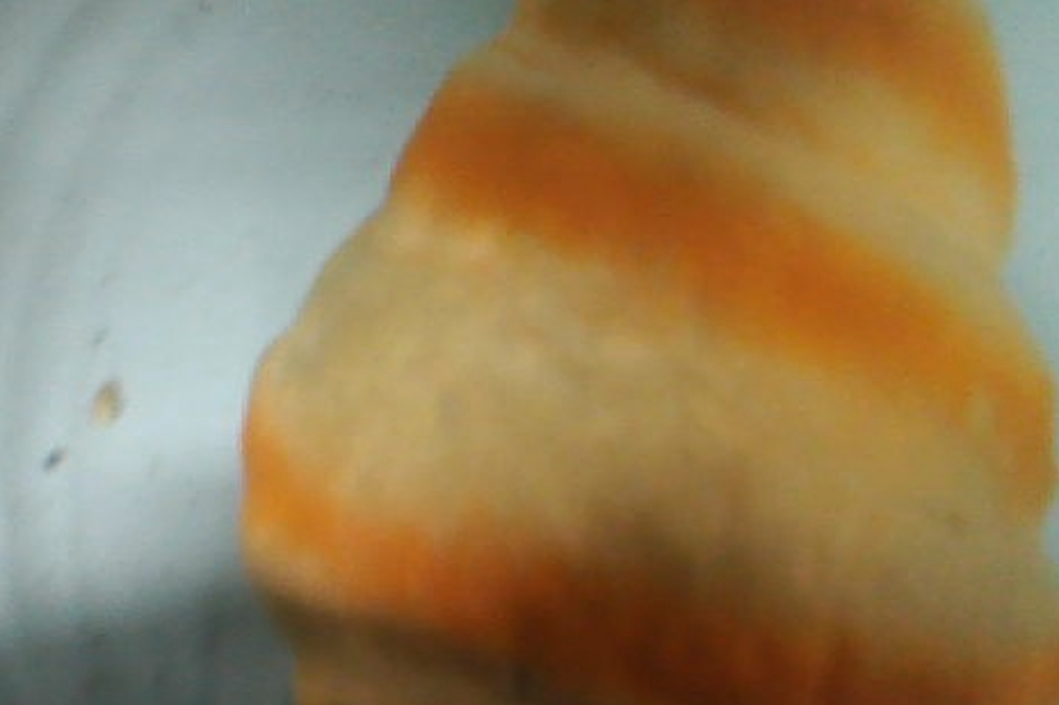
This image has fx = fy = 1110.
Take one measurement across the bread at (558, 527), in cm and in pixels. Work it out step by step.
Actual size ~ 8.0 cm
Edges: (244, 554), (1056, 485)
Size in the image = sqrt((1056 - 244)**2 + (554 - 485)**2) = 815 px
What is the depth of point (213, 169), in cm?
13.5
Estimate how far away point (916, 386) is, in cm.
10.2
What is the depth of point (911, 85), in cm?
10.8
